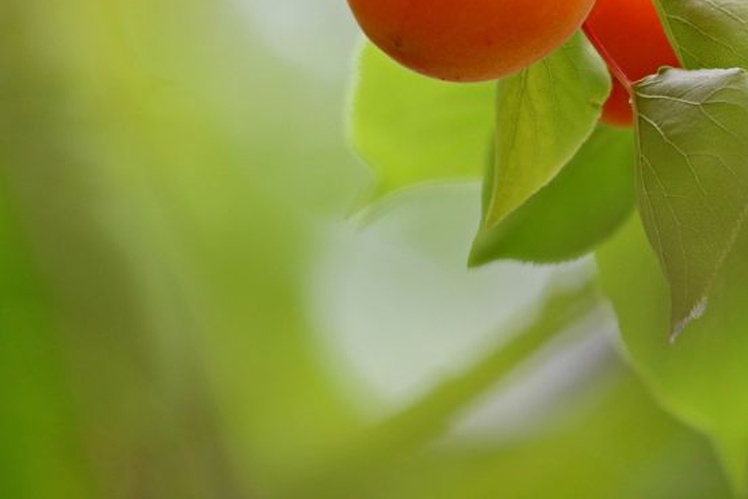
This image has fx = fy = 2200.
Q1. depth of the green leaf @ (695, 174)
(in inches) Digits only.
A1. 15.6

